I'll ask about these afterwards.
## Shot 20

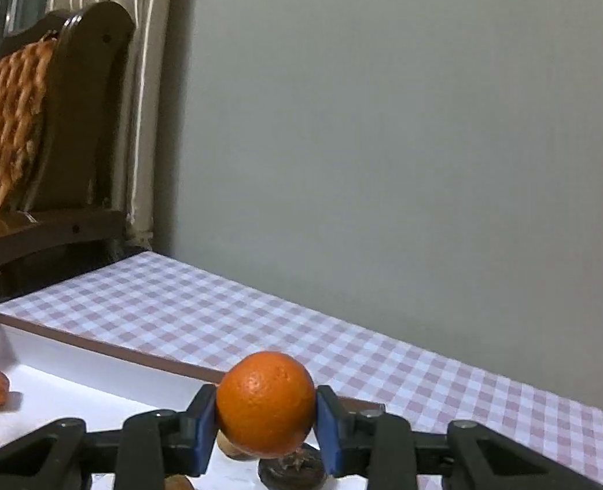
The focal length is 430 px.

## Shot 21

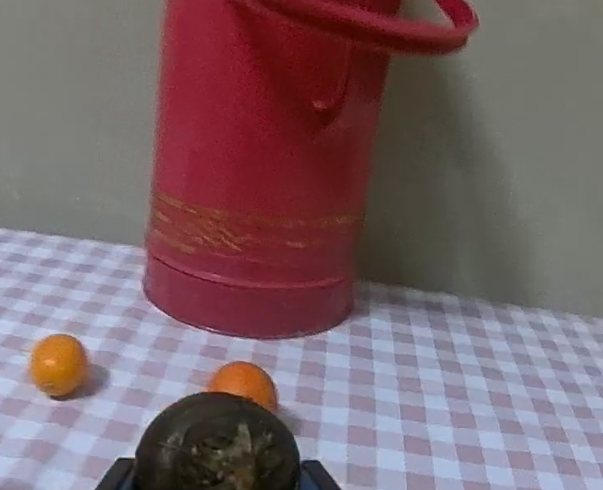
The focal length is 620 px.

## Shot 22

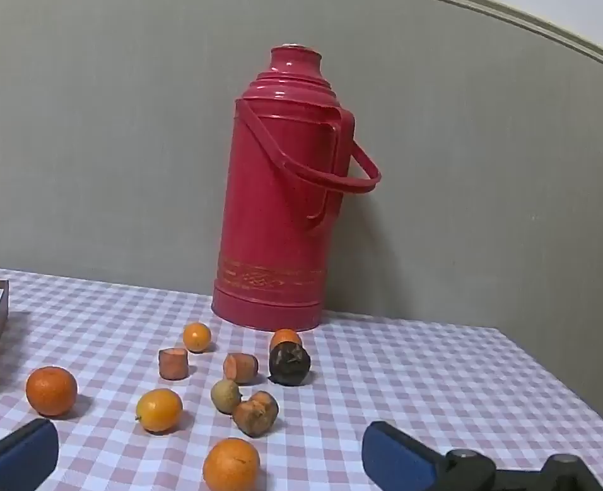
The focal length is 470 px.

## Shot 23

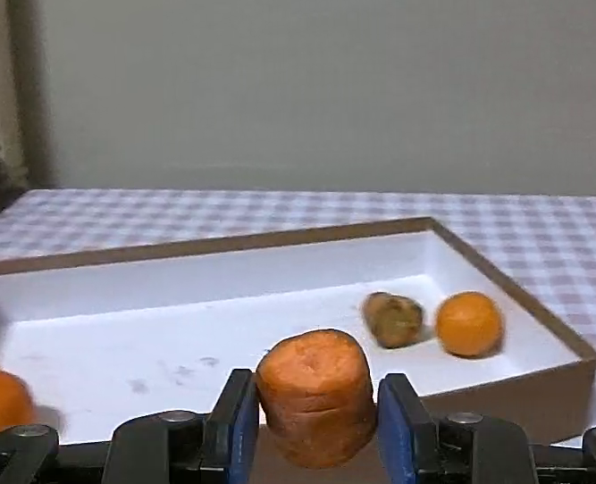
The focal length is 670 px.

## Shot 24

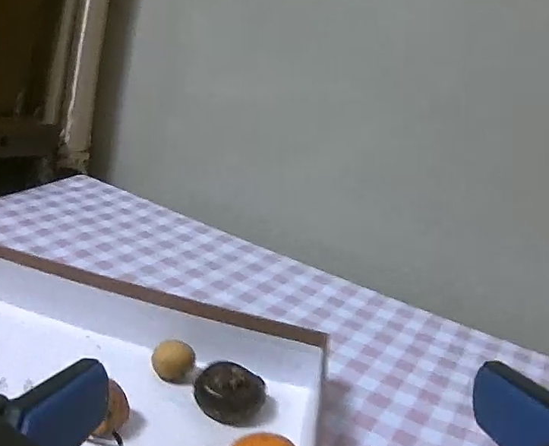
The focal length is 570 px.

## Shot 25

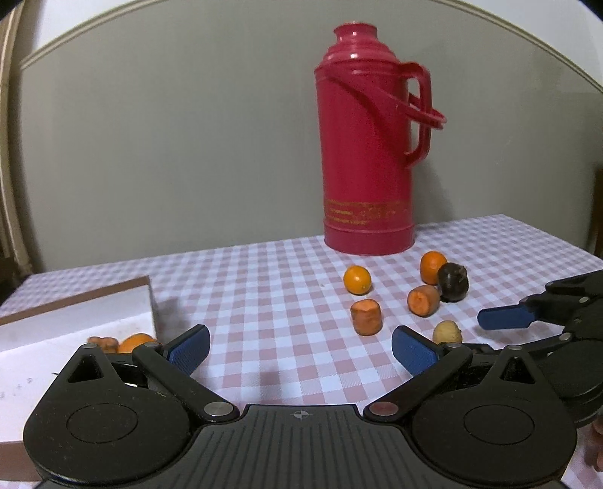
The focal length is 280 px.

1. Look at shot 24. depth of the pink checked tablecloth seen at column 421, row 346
Roughly 18.2 in from the viewpoint.
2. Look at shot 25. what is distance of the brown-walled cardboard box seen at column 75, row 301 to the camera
9.6 in.
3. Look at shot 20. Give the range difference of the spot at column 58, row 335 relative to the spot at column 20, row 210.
Around -9.2 in, I think.
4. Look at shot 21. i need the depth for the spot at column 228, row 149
That's 13.9 in.
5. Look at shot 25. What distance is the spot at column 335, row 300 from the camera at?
About 12.1 in from the camera.
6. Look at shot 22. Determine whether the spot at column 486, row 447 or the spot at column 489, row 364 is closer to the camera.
Going with the spot at column 486, row 447.
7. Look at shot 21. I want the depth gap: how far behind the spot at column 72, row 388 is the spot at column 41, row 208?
9.7 in.
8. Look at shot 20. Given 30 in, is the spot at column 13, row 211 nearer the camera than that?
yes
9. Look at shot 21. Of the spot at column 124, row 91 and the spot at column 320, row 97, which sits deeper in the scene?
The spot at column 124, row 91 sits farther back.
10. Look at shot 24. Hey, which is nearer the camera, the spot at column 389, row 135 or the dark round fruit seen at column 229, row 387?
That would be the dark round fruit seen at column 229, row 387.
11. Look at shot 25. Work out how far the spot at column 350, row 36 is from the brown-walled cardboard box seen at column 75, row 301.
Best guess: 20.5 in.
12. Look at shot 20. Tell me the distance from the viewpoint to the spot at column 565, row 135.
It's 15.2 in away.
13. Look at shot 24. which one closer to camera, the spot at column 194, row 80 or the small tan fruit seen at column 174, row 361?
I'd say the small tan fruit seen at column 174, row 361.
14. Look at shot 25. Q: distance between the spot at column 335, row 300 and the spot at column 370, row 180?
About 7.0 in apart.
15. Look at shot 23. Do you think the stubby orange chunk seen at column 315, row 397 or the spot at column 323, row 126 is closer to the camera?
Closer: the stubby orange chunk seen at column 315, row 397
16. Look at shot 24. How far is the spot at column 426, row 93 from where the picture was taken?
The depth is 21.3 in.
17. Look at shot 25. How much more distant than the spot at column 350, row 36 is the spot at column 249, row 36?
The spot at column 249, row 36 is farther by 2.7 in.
